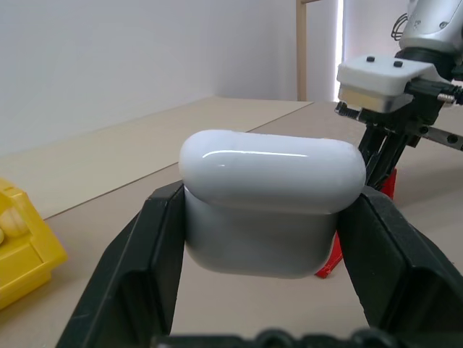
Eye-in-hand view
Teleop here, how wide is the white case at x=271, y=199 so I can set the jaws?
4.6 cm.
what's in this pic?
A wrist camera view of a gripper's two black fingers holding a glossy white rounded object above a light tabletop, with another robot arm in the background.
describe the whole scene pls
A smooth white object with rounded edges is held between two black gripper fingers over a beige table. Part of a yellow plastic item shows on the left, and a white and black robot arm is on the right with something red near its lower end. A plain pale wall is behind the table.
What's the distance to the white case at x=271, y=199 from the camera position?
7.6 cm.
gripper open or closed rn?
It's closed on the white object, with the fingers held apart by it.
